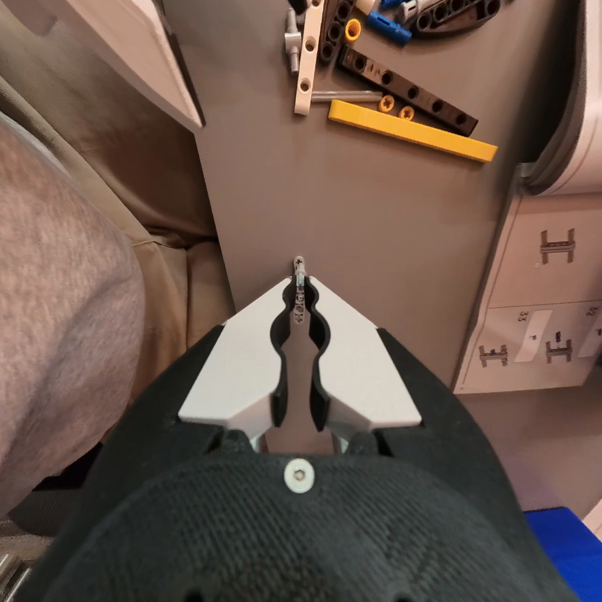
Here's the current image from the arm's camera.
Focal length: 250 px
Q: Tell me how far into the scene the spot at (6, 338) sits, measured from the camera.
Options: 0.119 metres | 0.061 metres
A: 0.119 metres
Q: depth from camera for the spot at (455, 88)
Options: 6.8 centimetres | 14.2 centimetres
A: 14.2 centimetres
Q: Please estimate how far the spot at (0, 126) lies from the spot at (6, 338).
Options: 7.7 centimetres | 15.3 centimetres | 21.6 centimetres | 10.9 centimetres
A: 10.9 centimetres
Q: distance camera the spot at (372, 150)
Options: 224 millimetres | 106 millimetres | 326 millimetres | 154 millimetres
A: 154 millimetres
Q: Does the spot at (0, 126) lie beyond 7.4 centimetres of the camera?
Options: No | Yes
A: Yes
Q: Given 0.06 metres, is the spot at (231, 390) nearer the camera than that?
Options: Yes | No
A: No
